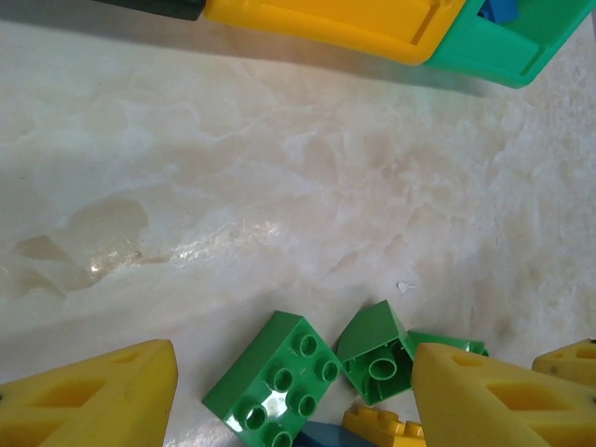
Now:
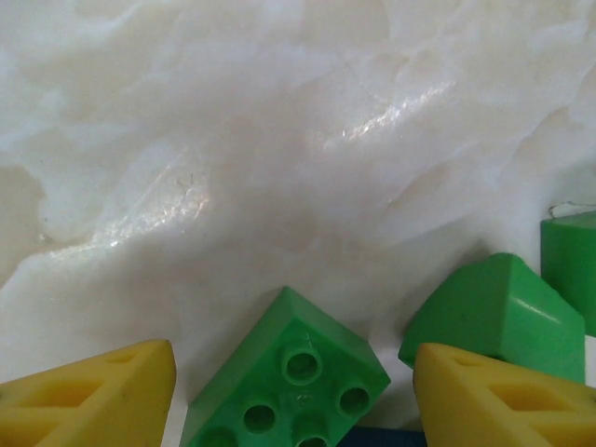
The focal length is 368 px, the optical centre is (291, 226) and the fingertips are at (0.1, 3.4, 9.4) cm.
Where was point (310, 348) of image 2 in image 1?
[314, 335]
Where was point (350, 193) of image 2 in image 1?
[315, 258]
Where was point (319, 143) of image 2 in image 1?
[304, 228]
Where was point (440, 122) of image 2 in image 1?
[355, 229]
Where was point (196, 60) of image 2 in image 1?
[253, 169]
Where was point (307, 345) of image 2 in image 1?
[312, 332]
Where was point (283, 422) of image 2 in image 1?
[291, 388]
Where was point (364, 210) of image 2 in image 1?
[320, 269]
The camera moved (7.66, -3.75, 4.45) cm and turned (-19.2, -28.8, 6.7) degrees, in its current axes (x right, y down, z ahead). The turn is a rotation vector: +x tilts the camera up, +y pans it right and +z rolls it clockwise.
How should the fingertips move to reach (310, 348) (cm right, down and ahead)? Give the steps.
Same point in image 1: (314, 335)
Lens distortion: small
Corrected for the turn = (314, 335) rotated by (19.2, 28.8, -6.7) degrees = (527, 198)
Shift in x = 527 - 310 = 217 px
Pixels from centre = 527 - 291 = 236 px
Depth = (focal length * move right - pixels from centre * move ahead) / shift = (368 * 7.66 - 236 * 4.45) / 217 = (2818.88 - 1050.2) / 217 = 1768.68 / 217 = 8.2 cm
Right of the camera = (x - centre x) * depth / focal length = (310 - 291) * 8.2 / 368 = 0.4 cm
Down from the camera = (y - centre y) * depth / focal length = (348 - 226) * 8.2 / 368 = 2.7 cm
From the fingertips = (right, down, depth) - fingertips = (0.4, 2.7, 8.2) - (0.1, 3.4, 9.4) = (0.3, -0.7, -1.2) cm
Between the fingers? maybe
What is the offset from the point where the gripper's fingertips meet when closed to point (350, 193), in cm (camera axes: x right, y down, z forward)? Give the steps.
Same point in image 1: (315, 258)
Lens distortion: small
Corrected for the turn = (315, 258) rotated by (19.2, 28.8, -6.7) degrees = (528, 107)
Shift in x = 528 - 350 = 178 px
Pixels from centre = 528 - 291 = 237 px
Depth = (focal length * move right - pixels from centre * move ahead) / shift = (368 * 7.66 - 237 * 4.45) / 178 = (2818.88 - 1054.65) / 178 = 1764.23 / 178 = 9.9 cm
Right of the camera = (x - centre x) * depth / focal length = (350 - 291) * 9.9 / 368 = 1.6 cm
Down from the camera = (y - centre y) * depth / focal length = (193 - 226) * 9.9 / 368 = -0.9 cm
From the fingertips = (right, down, depth) - fingertips = (1.6, -0.9, 9.9) - (0.1, 3.4, 9.4) = (1.5, -4.3, 0.5) cm
Between the fingers? no
